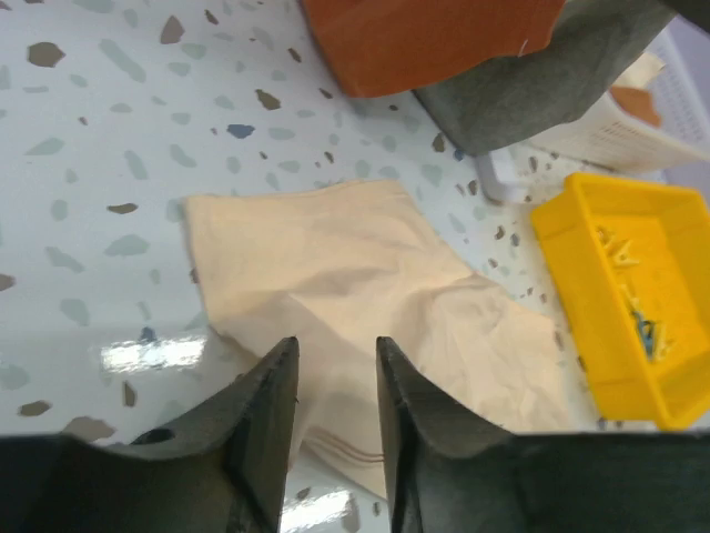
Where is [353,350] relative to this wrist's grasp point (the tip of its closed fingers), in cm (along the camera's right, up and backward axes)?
(0.3, -2.4, -11.1)

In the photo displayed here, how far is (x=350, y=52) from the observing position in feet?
1.036

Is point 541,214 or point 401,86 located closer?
point 401,86

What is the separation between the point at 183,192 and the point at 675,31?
0.902 meters

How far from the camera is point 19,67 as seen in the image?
0.225 metres

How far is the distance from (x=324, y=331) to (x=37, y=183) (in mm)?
165

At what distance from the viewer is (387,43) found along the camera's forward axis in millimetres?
290

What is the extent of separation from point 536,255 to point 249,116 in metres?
0.306

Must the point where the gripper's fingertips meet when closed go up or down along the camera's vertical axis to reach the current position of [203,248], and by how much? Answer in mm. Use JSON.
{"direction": "up", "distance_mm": 37}

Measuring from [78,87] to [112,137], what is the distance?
3.3 centimetres

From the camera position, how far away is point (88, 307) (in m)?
0.207

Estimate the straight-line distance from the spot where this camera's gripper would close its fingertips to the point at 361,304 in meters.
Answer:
0.128

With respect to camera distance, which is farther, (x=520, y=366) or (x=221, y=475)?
(x=520, y=366)

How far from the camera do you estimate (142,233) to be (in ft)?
0.761

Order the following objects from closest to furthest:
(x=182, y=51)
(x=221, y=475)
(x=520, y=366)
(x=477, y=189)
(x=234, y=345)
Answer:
(x=221, y=475) → (x=234, y=345) → (x=182, y=51) → (x=520, y=366) → (x=477, y=189)

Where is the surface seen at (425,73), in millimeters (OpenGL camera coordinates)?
(43, 133, -291)

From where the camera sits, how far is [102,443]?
19.2 centimetres

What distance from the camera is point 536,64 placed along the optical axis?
364 millimetres

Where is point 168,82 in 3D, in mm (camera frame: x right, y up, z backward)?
(-122, 118, -270)

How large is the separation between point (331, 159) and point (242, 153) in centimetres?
7.0

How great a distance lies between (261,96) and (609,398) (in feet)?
1.306

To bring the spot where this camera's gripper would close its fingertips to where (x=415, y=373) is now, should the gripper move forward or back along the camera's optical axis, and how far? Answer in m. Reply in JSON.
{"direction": "back", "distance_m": 0.042}

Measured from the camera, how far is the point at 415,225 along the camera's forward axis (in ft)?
1.111

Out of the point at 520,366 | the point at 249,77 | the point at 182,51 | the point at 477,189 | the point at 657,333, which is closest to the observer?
the point at 182,51

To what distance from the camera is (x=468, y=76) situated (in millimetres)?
400

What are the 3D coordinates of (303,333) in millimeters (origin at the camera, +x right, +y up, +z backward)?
(-34, -37, -250)

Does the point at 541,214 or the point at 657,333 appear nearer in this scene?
the point at 541,214
